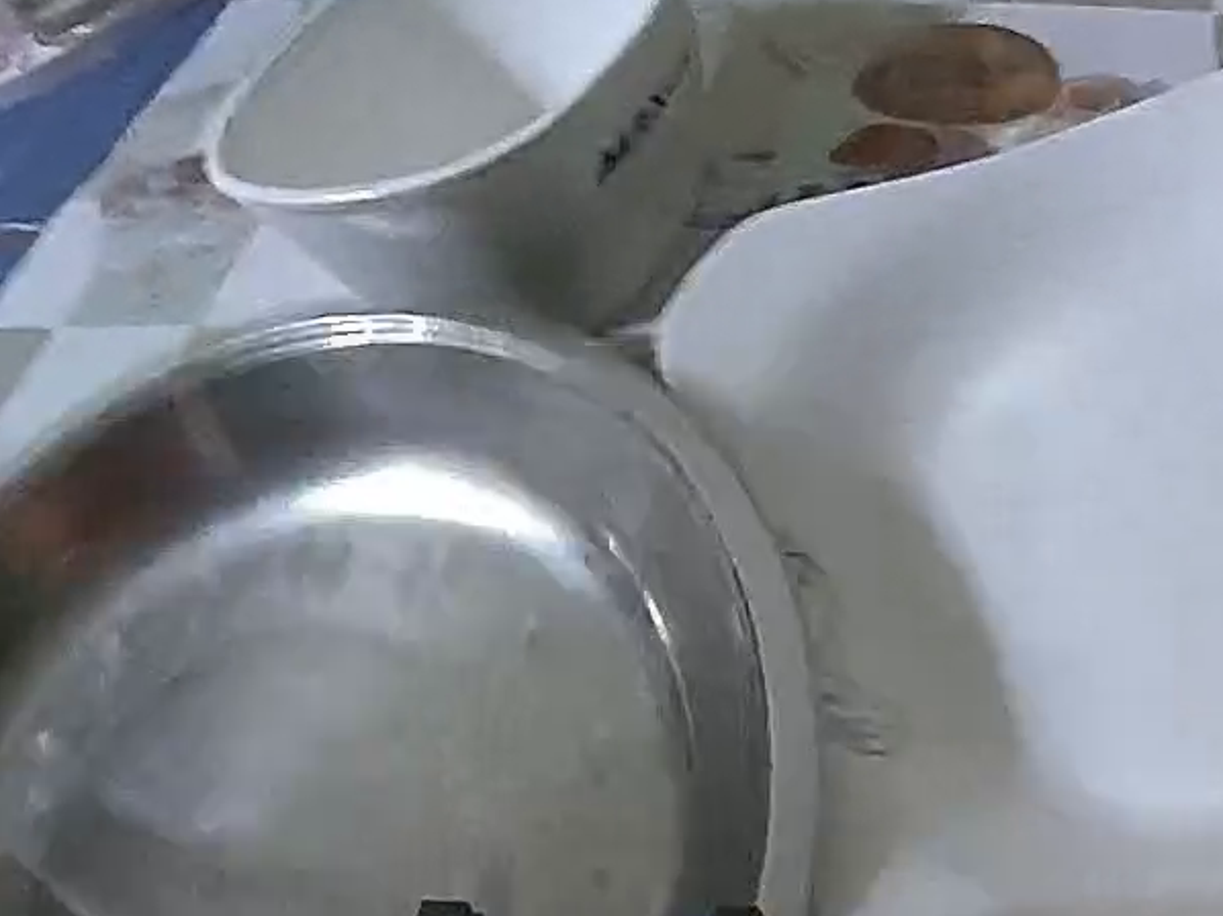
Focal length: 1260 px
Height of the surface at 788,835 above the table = 3 cm
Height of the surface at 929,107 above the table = 0 cm
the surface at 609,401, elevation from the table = 3 cm
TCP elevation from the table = 7 cm
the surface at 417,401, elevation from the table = 3 cm
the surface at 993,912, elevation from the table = 2 cm
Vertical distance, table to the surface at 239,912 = 0 cm
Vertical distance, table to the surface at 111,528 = 2 cm
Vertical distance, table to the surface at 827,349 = 2 cm
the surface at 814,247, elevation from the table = 3 cm
